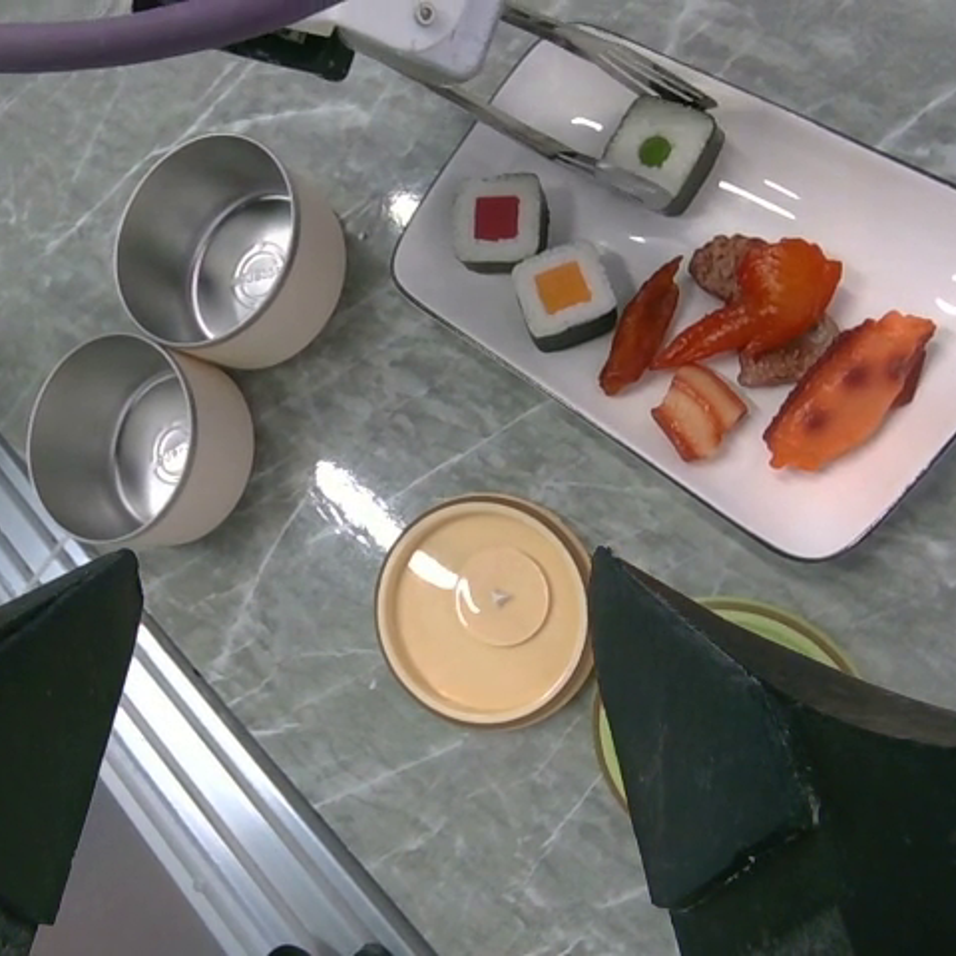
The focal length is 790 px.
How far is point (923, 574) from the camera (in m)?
0.318
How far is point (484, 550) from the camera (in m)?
0.384
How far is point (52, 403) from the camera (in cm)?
44.7
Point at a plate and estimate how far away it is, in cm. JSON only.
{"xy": [923, 247], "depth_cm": 31.2}
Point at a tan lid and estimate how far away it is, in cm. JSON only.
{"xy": [480, 588], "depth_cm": 38.2}
